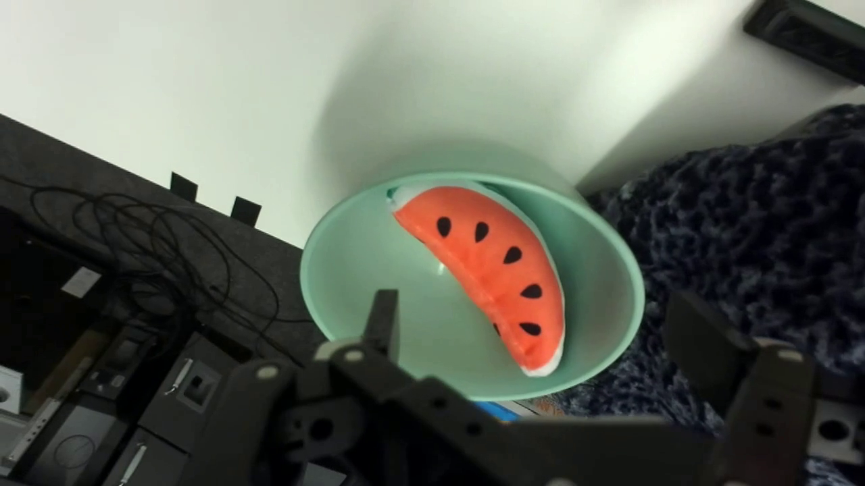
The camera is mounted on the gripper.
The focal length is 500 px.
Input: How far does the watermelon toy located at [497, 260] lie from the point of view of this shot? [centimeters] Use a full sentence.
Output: From the lens, the watermelon toy located at [497, 260] is about 26.4 centimeters away.
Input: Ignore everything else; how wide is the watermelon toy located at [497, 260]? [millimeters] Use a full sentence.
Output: A grasp on the watermelon toy located at [497, 260] requires a jaw opening of about 51 millimeters.
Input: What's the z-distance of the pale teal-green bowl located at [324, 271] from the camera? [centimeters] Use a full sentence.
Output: The pale teal-green bowl located at [324, 271] appears at a camera distance of 25.4 centimeters.
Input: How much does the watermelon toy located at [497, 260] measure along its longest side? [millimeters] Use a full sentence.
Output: Judging from the image, the watermelon toy located at [497, 260] is about 110 millimeters long.
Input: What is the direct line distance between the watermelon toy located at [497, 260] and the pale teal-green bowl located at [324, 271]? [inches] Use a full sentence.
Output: distance from the watermelon toy located at [497, 260] to the pale teal-green bowl located at [324, 271] is roughly 3.6 inches
